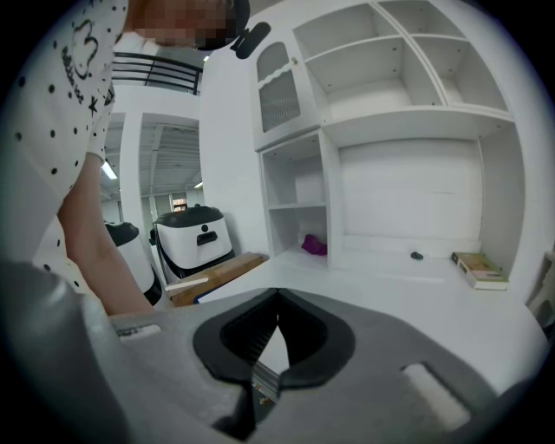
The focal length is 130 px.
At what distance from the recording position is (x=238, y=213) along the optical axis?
3.617ft

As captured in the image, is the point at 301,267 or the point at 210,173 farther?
the point at 210,173

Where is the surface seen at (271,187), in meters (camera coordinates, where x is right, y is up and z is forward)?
(-0.033, 0.152, 0.570)

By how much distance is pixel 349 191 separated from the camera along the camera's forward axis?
1.813 feet

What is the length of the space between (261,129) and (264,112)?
0.255 feet

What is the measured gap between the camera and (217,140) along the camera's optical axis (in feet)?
3.733

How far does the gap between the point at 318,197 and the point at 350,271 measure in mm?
392

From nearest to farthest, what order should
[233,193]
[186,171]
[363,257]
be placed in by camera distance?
1. [363,257]
2. [233,193]
3. [186,171]

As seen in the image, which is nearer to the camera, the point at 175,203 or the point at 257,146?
the point at 257,146

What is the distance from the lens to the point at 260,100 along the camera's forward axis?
44.6 centimetres

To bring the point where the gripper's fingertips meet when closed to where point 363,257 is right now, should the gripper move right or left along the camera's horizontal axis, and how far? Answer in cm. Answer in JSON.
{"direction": "right", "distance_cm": 35.6}

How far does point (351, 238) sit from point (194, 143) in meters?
3.193

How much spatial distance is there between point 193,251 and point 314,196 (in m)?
0.831

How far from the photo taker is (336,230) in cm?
45.7

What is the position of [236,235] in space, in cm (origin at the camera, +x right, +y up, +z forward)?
(-40.3, -12.4, 119.5)

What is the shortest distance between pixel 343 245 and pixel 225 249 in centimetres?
85.4

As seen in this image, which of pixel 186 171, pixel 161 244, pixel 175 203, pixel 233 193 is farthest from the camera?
pixel 175 203

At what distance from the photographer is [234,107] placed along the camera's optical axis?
34.97 inches

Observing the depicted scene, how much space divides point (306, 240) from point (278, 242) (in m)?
0.149

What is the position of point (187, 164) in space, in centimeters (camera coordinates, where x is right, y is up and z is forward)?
(-263.9, 166.9, 316.6)

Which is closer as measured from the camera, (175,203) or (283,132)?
(283,132)

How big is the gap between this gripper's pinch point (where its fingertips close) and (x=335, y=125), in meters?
0.457

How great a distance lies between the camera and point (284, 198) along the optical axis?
64.0 centimetres

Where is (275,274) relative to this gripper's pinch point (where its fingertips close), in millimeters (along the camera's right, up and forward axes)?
(-8, -140, 361)

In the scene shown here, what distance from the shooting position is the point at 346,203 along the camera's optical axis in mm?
571

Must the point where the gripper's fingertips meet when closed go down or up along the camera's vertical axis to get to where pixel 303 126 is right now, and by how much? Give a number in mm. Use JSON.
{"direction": "up", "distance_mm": 364}

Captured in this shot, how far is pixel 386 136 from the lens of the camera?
1.206ft
